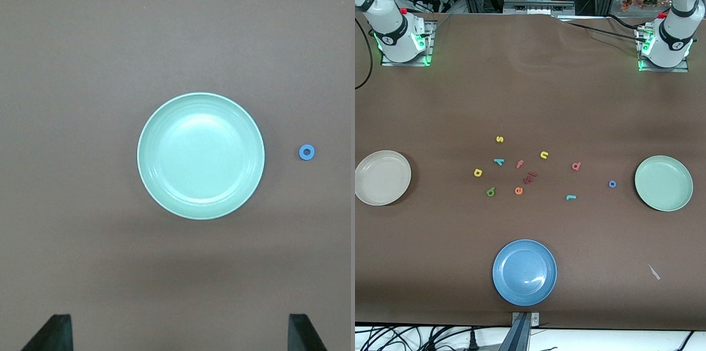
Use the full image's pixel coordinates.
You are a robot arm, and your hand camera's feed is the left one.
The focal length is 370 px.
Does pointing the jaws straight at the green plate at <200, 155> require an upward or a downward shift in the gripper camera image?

From the wrist cam's viewpoint, getting the tool on the green plate at <200, 155> means going up.

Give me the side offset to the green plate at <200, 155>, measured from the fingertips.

The lateral offset of the green plate at <200, 155> from the gripper fingertips is 0.3 centimeters right.

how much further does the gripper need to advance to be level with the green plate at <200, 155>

Moving straight along its axis, the tool tip reaches the level of the green plate at <200, 155> after 42.8 centimeters.

